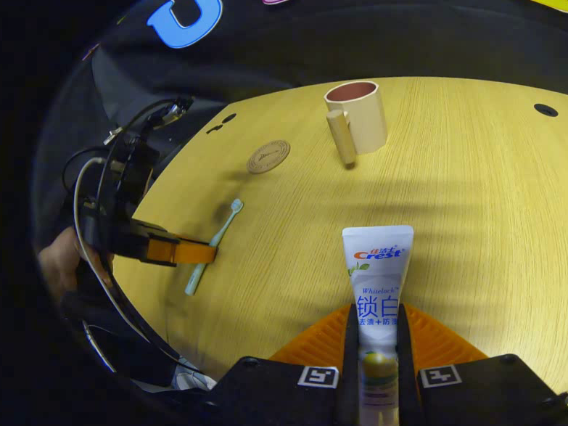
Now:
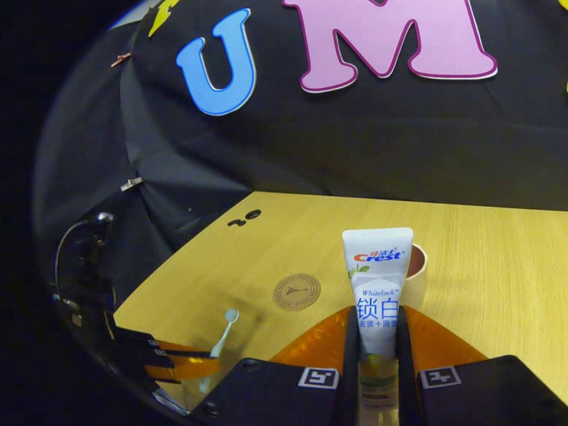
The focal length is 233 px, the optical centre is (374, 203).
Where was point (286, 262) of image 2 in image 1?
[260, 142]
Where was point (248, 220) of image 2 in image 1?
[225, 123]
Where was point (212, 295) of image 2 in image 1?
[195, 189]
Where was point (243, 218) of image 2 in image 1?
[220, 123]
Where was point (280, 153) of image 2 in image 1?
[248, 60]
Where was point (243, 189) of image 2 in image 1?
[218, 105]
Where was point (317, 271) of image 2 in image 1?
[286, 137]
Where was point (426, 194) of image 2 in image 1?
[386, 74]
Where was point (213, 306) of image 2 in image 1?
[196, 197]
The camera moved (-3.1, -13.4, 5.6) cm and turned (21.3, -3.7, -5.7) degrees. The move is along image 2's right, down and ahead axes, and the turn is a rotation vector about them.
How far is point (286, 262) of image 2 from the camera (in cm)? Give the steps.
In image 1: (260, 142)
Lens distortion: too large to triangulate
Depth ≈ 44.3 cm
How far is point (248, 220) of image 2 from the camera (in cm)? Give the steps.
In image 1: (225, 123)
Lens distortion: too large to triangulate
Depth ≈ 61.7 cm
